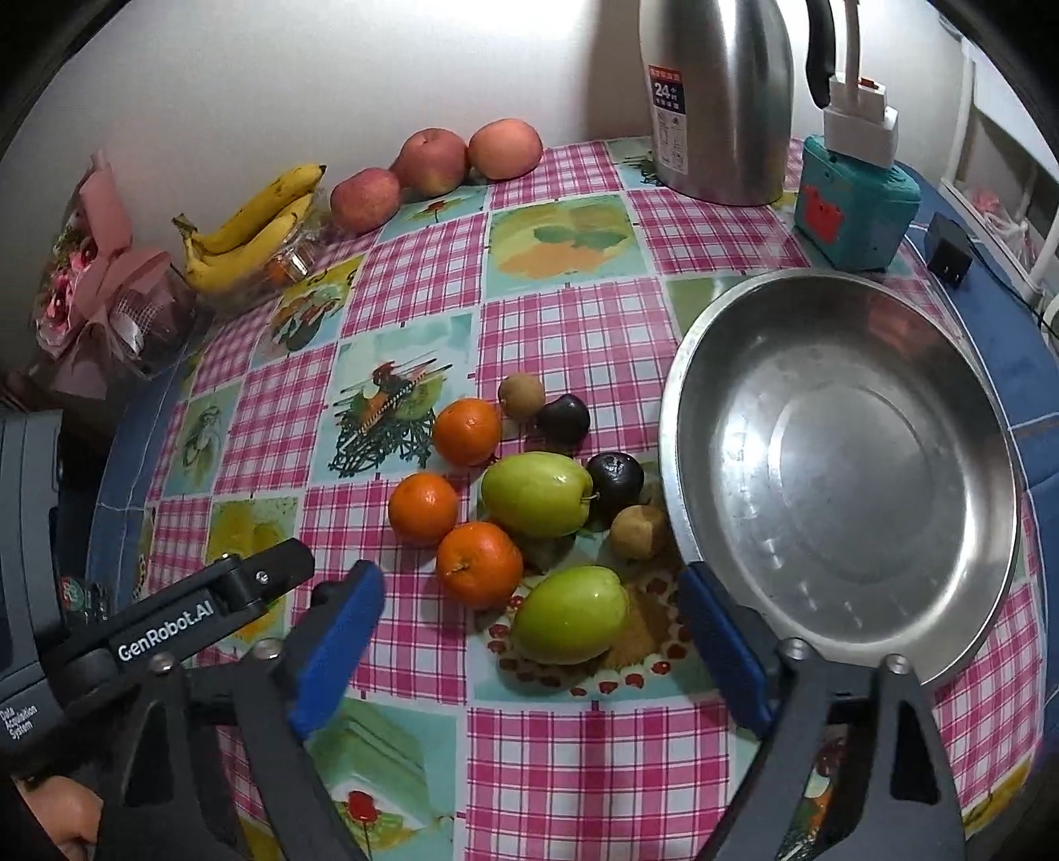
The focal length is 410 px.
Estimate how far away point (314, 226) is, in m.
0.35
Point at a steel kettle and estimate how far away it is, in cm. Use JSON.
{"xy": [715, 156], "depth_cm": 23.2}
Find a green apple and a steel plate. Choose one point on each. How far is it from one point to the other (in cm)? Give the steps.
Green apple: at (538, 495), depth ≈ 17.1 cm
Steel plate: at (836, 455), depth ≈ 17.3 cm
Gap in the image plane ≈ 16.2 cm
Depth gap = 17.3 - 17.1 = 0.2 cm
Distance = √(gap in the image plane² + depth gap²) = √(16.2² + 0.2²) = 16.2 cm
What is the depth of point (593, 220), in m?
0.28
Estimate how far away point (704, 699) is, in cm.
14.7
